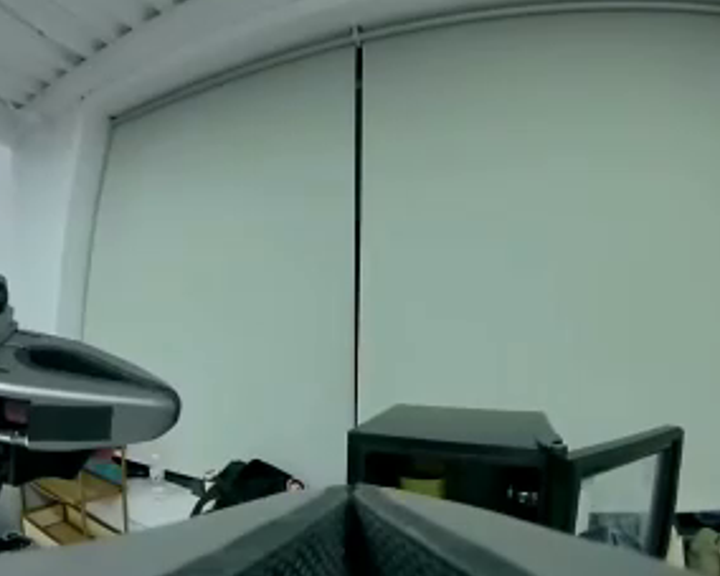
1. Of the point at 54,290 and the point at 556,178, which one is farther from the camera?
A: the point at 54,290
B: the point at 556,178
A
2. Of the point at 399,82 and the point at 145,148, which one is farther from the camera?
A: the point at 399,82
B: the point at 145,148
B
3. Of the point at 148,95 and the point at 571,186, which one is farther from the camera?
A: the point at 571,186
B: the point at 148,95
B
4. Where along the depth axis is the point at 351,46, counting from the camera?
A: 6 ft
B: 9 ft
A
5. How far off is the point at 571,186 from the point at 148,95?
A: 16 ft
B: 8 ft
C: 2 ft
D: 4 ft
B
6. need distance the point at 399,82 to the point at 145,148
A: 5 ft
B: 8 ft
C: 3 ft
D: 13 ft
A
